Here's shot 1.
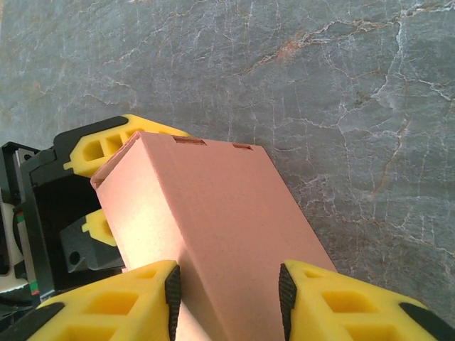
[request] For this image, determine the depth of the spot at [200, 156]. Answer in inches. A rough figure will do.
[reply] 5
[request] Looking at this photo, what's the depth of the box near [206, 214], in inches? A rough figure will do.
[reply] 4
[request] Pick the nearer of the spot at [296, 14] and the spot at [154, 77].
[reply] spot at [296, 14]
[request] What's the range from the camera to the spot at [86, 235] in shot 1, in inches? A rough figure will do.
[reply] 5
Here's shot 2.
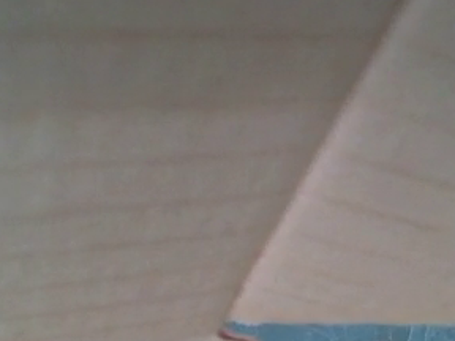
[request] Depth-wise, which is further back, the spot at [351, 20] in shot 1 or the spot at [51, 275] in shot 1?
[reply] spot at [351, 20] in shot 1
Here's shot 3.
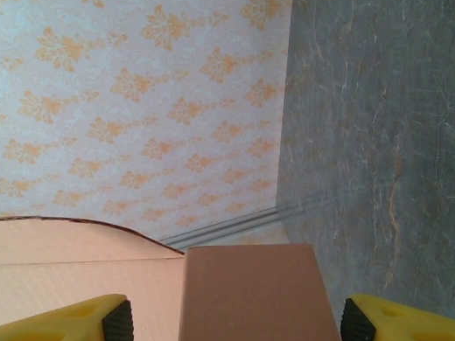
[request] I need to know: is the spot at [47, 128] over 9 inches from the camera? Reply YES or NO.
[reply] YES.
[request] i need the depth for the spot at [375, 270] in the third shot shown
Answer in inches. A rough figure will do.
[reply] 15
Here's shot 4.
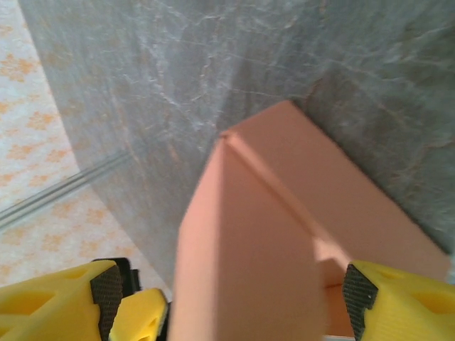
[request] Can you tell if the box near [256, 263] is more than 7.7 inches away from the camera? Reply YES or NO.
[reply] NO.
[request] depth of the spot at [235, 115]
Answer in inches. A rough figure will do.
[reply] 7
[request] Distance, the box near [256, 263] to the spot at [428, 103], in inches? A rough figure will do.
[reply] 3
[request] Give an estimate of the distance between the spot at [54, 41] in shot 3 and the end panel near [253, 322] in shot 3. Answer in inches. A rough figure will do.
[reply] 16
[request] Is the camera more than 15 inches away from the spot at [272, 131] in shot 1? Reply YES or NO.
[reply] NO.
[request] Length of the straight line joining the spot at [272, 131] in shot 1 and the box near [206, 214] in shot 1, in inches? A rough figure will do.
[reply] 4
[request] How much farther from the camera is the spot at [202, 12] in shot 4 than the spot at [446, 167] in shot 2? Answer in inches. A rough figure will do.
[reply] 3
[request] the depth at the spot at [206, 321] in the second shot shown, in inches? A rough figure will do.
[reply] 3
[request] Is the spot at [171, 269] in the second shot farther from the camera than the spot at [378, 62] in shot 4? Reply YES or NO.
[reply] NO.
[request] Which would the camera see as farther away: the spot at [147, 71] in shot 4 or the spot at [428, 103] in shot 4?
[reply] spot at [147, 71] in shot 4
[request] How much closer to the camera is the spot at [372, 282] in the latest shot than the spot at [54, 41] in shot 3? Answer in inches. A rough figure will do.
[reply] 13
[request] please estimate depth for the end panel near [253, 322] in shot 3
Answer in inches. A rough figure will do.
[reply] 3
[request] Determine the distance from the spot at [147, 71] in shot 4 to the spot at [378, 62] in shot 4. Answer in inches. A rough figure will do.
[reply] 7
